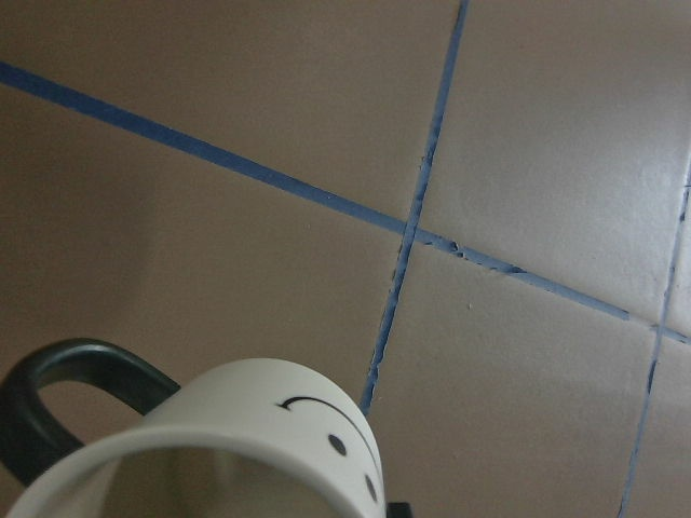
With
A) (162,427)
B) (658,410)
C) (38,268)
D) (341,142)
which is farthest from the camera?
(658,410)

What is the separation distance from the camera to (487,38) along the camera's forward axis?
1.451 feet

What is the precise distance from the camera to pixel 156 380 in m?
0.174

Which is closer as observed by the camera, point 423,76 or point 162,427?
point 162,427

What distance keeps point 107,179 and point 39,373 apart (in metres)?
0.178

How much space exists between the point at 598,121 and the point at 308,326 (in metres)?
0.355

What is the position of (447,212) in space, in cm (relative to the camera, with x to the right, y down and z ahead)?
(4.6, -3.8, 43.3)

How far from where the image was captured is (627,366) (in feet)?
1.854

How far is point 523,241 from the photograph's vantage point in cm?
47.8

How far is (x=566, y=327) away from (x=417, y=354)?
0.172 meters

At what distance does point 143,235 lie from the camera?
302 millimetres

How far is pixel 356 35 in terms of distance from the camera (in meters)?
0.381

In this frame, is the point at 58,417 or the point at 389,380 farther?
the point at 389,380

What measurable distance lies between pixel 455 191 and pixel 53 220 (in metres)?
0.283

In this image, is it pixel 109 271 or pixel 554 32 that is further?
pixel 554 32

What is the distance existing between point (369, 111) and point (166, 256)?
179mm

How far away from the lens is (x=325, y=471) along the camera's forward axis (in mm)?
108

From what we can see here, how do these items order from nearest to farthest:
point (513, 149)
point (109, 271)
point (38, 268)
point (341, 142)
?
point (38, 268), point (109, 271), point (341, 142), point (513, 149)

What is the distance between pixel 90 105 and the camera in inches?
11.09

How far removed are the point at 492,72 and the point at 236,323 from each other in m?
0.293

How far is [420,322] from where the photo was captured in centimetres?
42.7

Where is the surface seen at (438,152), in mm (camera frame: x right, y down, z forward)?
(38, -86, 426)

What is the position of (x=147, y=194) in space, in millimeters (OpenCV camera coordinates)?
(-140, -37, 303)
